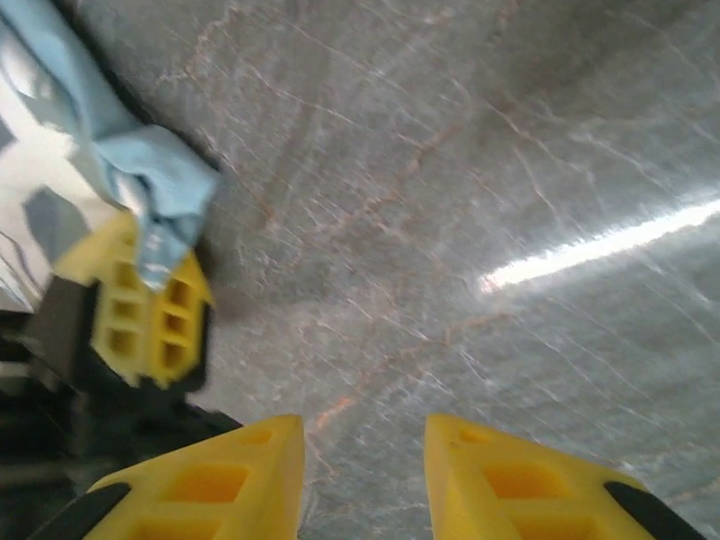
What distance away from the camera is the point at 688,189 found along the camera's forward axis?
10.0cm

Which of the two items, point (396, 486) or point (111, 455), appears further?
point (396, 486)

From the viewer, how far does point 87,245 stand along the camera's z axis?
7.00 inches

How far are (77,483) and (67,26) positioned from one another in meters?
0.154

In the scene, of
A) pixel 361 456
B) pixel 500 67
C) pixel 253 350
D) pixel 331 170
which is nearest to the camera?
pixel 500 67

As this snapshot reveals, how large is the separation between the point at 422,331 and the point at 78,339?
0.123 metres

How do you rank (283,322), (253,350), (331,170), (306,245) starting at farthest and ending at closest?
1. (253,350)
2. (283,322)
3. (306,245)
4. (331,170)

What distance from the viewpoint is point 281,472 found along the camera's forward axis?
0.072 meters

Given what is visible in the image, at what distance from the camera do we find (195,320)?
19.1 cm

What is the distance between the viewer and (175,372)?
181mm

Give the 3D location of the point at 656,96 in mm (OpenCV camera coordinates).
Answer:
(62, -36, 92)

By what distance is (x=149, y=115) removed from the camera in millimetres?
166

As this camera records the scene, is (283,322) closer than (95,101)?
No

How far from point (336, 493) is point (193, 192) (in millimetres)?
260

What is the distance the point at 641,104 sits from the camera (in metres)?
0.094

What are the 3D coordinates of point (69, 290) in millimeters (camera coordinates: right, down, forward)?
(-108, 8, 165)

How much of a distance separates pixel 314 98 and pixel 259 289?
101mm

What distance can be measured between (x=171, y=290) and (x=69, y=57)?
0.298ft

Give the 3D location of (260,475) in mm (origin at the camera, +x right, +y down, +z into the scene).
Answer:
(-15, 30, 66)

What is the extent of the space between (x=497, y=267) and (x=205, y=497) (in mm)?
101

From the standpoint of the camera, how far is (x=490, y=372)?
0.556 ft

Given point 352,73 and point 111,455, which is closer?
point 352,73

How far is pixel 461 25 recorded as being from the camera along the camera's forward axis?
100 millimetres
